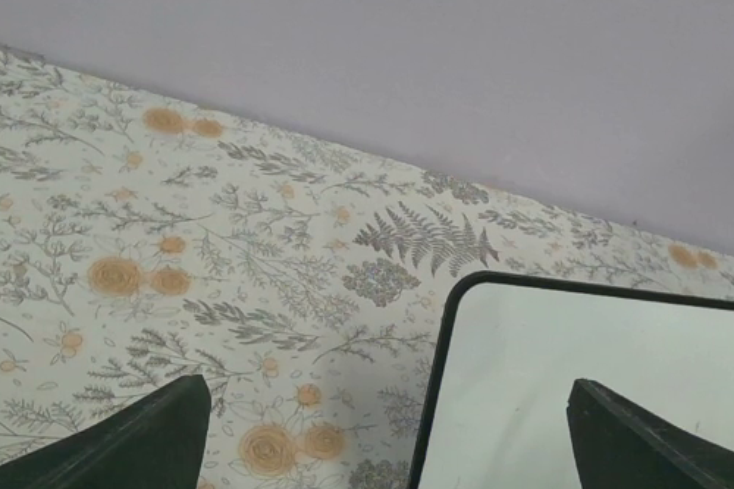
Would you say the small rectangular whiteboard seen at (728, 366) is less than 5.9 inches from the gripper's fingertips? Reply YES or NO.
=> NO.
